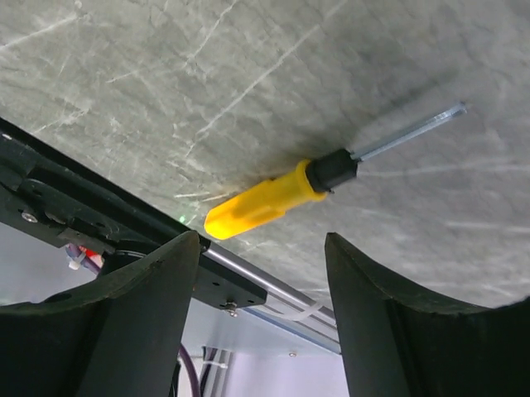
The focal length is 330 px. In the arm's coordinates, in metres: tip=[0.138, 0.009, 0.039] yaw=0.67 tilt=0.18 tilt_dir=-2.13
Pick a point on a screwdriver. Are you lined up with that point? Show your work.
Screwdriver: pixel (266, 202)
Spot straight below the gripper: (265, 211)
Offset right in the picture: about 0.000 m
Offset up in the picture: about 0.005 m
Picture right, in the arm's axes = (cos(yaw), sin(yaw)) = (cos(0.67), sin(0.67)) = (0.784, 0.621)
Picture up, in the arm's axes = (-sin(yaw), cos(yaw)) = (-0.621, 0.784)
Move = offset right * picture right + offset up * picture up = 0.000 * (0.784, 0.621) + 0.005 * (-0.621, 0.784) = (-0.003, 0.004) m
Goal = tip + move = (0.138, 0.009) + (-0.003, 0.004) = (0.135, 0.013) m
Length of the move = sqrt((-0.003)^2 + 0.004^2) = 0.005 m
Lined up (within 0.02 m)? 0.005 < 0.02, so yes
